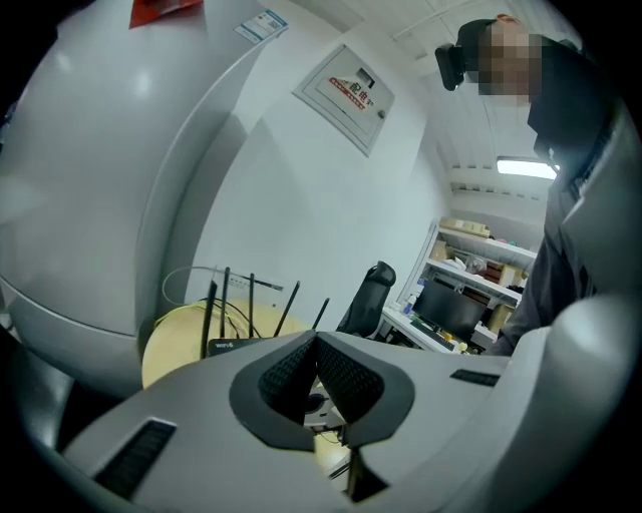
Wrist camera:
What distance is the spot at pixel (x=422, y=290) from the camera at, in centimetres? 140.7 centimetres
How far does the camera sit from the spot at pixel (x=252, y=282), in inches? 13.1 inches
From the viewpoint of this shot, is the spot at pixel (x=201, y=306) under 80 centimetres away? yes
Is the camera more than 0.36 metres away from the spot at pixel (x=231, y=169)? yes
